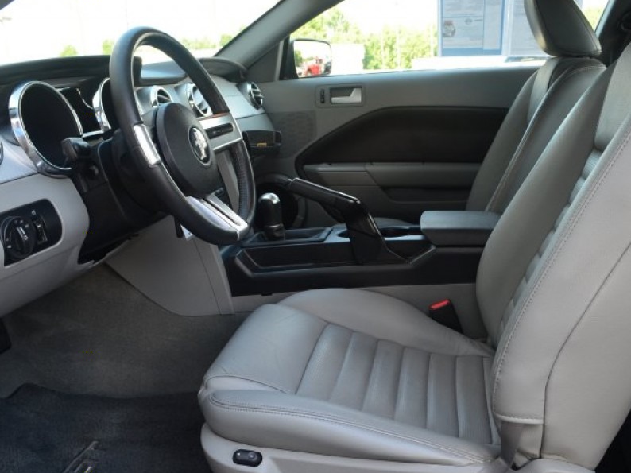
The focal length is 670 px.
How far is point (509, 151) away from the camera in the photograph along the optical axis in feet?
7.43

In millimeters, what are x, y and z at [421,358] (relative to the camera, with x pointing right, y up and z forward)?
(241, -276, 1508)

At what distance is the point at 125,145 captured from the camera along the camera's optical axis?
1374 mm

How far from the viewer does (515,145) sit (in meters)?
2.26

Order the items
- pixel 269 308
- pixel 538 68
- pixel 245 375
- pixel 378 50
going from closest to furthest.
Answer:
1. pixel 245 375
2. pixel 269 308
3. pixel 538 68
4. pixel 378 50

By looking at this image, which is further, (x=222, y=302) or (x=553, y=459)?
(x=222, y=302)

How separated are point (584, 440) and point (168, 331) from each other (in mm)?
1288

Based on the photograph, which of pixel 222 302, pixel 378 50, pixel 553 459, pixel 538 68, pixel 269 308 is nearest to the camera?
pixel 553 459

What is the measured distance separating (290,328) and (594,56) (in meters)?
1.34

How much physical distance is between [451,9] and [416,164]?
62 cm

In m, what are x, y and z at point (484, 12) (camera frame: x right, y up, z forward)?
(0.67, 0.89, 2.67)

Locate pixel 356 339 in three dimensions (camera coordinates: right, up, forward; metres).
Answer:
(0.09, -0.24, 1.53)

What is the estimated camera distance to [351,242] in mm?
1830

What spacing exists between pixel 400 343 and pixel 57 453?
0.92m

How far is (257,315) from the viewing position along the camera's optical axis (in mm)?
1540

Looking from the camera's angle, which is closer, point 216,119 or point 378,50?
point 216,119

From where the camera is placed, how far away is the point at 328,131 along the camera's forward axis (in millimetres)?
2850

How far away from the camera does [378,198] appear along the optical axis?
2.82 meters

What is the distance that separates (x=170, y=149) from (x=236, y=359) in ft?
1.42

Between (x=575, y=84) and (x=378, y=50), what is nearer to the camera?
(x=575, y=84)

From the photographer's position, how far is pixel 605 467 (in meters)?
1.45

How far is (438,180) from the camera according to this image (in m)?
2.76

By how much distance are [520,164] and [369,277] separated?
23.1 inches
